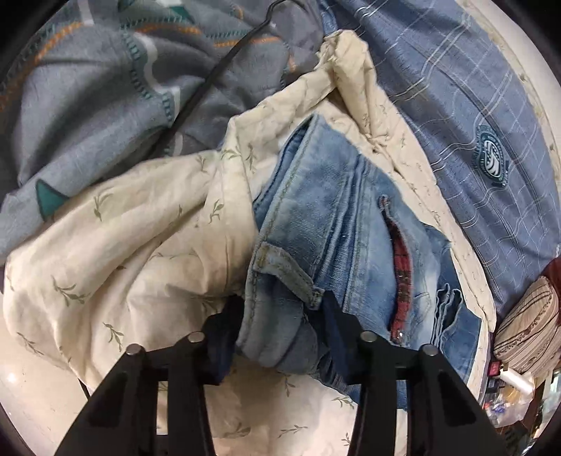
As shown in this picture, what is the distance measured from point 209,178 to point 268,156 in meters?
0.068

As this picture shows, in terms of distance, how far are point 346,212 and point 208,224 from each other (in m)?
0.082

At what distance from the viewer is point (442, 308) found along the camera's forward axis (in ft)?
0.694

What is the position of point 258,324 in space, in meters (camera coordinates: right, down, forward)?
(-0.010, 0.038, 0.093)

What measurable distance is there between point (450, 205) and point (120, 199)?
20.68 inches

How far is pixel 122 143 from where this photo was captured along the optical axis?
2.95 inches

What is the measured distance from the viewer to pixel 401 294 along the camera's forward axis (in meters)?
0.136

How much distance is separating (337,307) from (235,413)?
95mm

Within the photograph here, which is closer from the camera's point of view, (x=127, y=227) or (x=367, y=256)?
(x=127, y=227)

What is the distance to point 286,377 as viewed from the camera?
12.8 centimetres

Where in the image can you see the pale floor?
(8, 376)

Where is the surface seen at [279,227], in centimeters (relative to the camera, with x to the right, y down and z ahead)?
(0.0, -0.7, 10.6)

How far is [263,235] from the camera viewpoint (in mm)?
101

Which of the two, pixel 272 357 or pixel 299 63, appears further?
pixel 299 63

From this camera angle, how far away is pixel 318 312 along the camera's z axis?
10.3 centimetres

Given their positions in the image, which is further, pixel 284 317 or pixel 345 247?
pixel 345 247

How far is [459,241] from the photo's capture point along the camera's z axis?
34.0 cm

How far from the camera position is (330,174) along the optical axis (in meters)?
0.131
